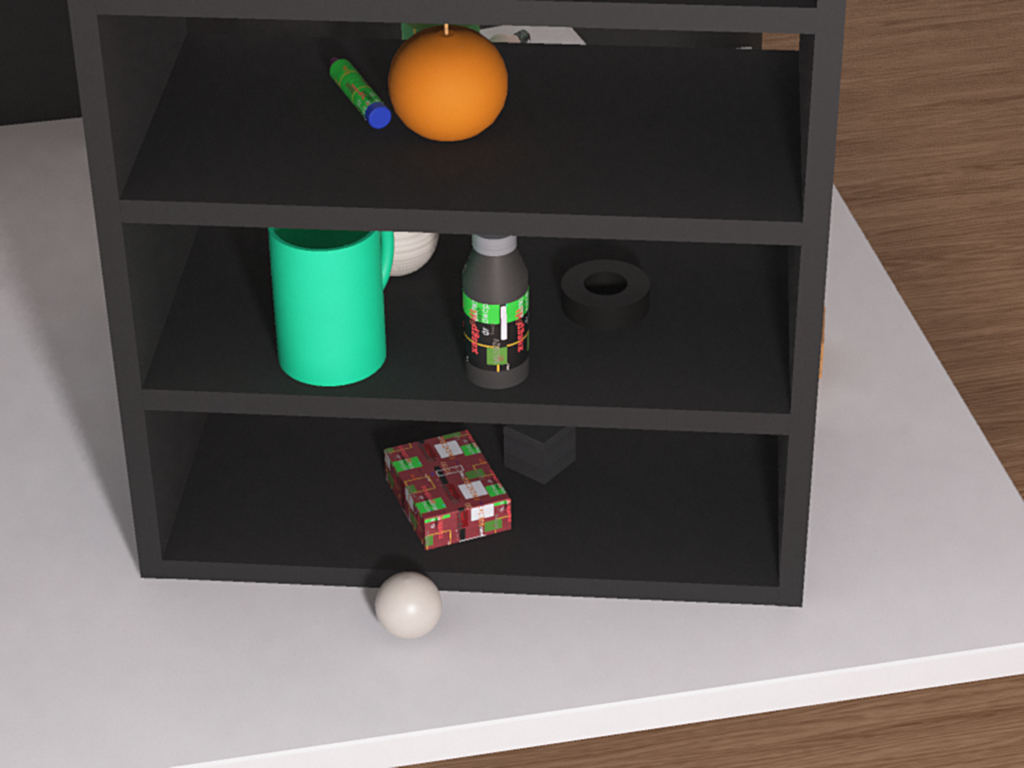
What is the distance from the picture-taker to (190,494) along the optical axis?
1896 millimetres

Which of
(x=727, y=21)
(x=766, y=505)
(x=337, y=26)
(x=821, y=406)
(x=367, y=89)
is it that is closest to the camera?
(x=727, y=21)

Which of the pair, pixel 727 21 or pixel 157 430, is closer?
pixel 727 21

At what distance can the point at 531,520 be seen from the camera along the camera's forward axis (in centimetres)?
186.5

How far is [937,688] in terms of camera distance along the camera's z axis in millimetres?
2677

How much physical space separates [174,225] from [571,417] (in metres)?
0.34

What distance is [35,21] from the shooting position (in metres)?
2.35

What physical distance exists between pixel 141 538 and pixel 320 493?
14.8 centimetres

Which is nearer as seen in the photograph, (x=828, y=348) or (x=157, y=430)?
(x=157, y=430)

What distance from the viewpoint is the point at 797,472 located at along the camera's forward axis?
173.8cm

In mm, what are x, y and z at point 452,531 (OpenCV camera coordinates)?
(-44, 109, 1837)

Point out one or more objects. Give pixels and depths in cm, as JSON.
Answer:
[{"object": "marker", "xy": [359, 93], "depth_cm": 173.8}, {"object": "box", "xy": [447, 489], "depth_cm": 184.9}]

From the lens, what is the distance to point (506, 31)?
7.134 ft

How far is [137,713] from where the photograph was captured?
1724 mm

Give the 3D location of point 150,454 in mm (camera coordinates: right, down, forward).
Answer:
(-258, 50, 1779)

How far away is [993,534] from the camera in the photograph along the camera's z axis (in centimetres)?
187.3

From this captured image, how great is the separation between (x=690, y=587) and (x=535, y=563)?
115mm

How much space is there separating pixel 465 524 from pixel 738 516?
206 millimetres
